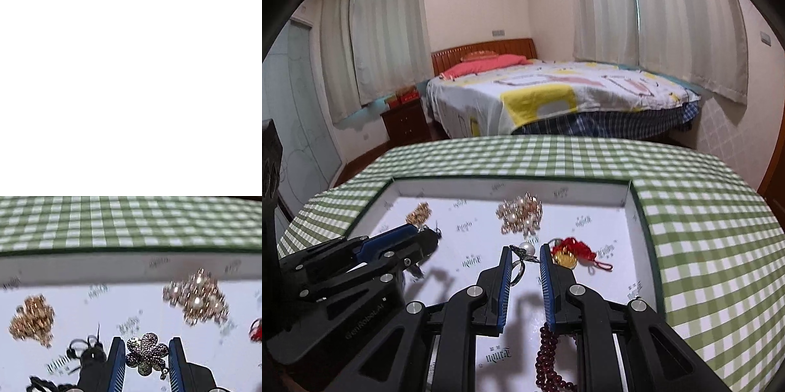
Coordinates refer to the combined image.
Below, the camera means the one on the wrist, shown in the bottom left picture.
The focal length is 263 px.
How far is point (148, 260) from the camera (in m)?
0.219
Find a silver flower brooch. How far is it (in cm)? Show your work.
Pixel: (147, 354)
Opposite edges: (147, 333), (147, 376)
Size in pixels = 376 - 333 = 43 px
Actual size: about 2.2 cm
Distance from the camera = focal length * actual size / size in pixels = 263 * 2.2 / 43 = 13.5 cm
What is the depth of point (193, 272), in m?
0.234
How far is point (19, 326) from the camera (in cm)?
17.5
